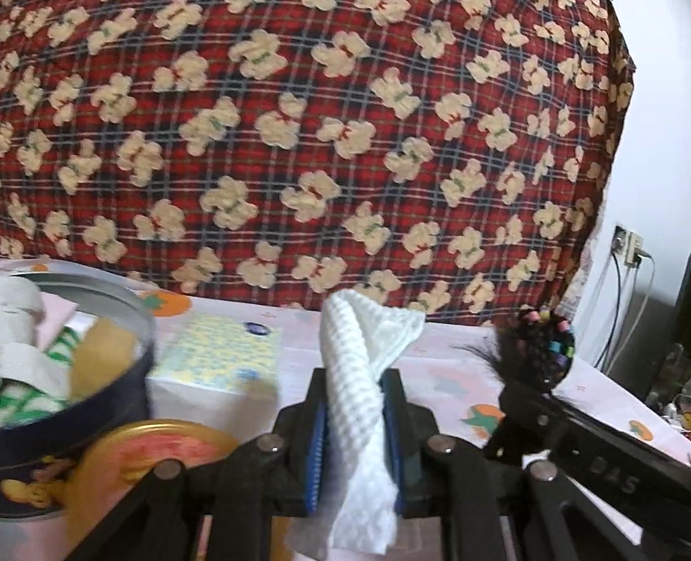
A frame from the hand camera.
* **depth of the point at x=494, y=113:** 45.6 centimetres.
* **the point at x=427, y=267 z distance from camera:** 53.6 centimetres.
* **depth diff the point at x=543, y=164 - the point at x=122, y=198:** 14.4 centimetres.
